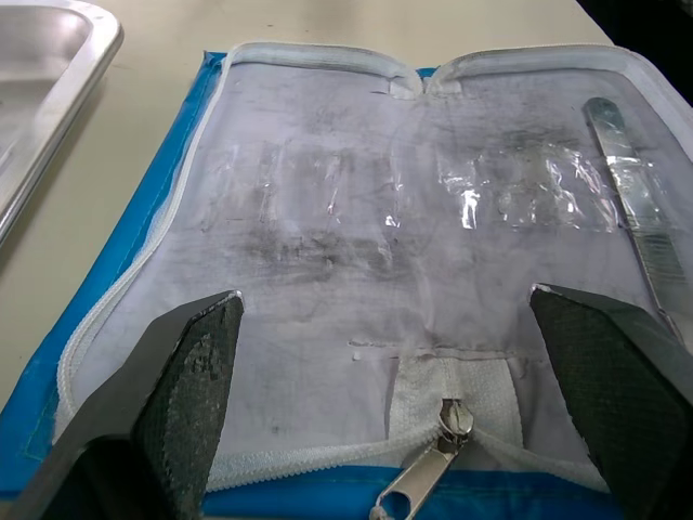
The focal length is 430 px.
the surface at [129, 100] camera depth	175 mm.
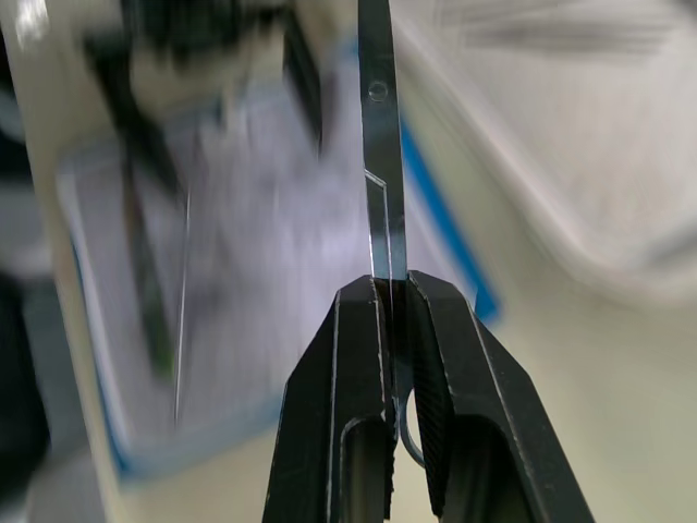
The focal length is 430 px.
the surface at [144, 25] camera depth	242 mm.
